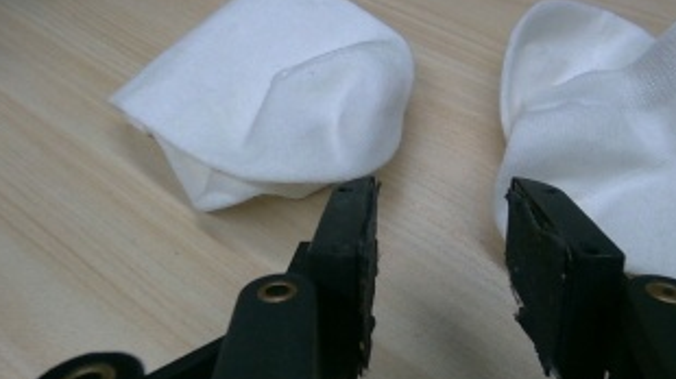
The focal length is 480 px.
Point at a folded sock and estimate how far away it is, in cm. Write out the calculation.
Position in the image: (278, 88)
Opposite edges: (181, 182), (382, 22)
Size in pixels = √((382 - 181)² + (182 - 22)²) = 257 px
Real size ≈ 8.6 cm
Distance = focal length × real size / size in pixels = 480 × 8.6 / 257 = 16.1 cm
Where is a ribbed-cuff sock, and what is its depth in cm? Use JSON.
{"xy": [648, 129], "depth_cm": 13.8}
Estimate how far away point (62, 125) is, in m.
0.171
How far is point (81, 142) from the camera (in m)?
0.167
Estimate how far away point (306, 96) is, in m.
0.143
